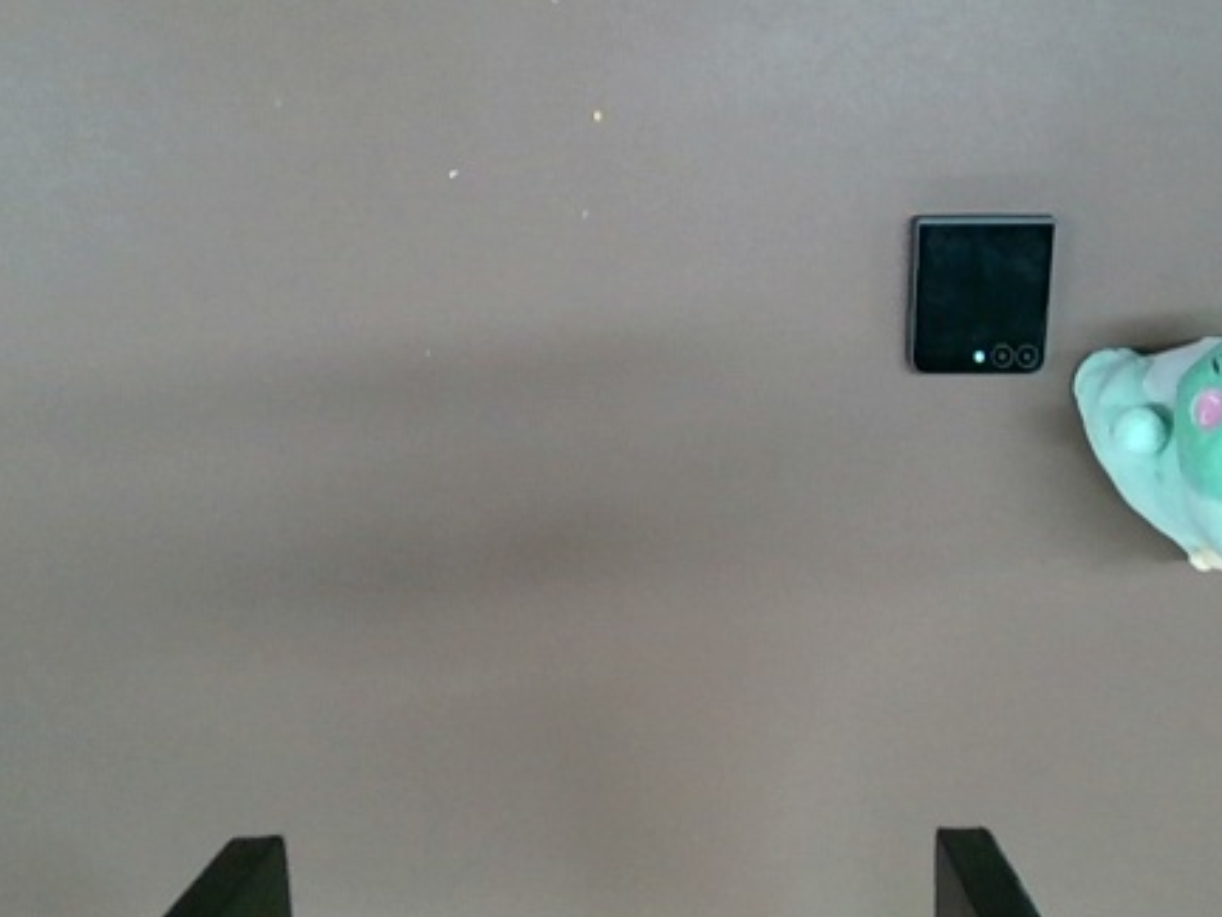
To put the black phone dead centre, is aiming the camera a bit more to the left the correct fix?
no
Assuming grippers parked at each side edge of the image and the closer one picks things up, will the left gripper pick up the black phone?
no
